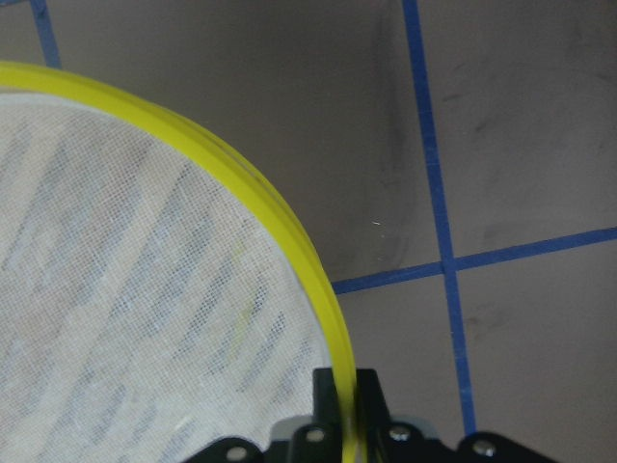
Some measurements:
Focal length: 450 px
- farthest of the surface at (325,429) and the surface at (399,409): the surface at (399,409)
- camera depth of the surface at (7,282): 17.3 centimeters
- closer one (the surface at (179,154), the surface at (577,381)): the surface at (179,154)
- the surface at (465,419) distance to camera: 35.4 centimeters
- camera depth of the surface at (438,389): 34.8 centimeters
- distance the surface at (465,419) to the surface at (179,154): 31.2 centimeters
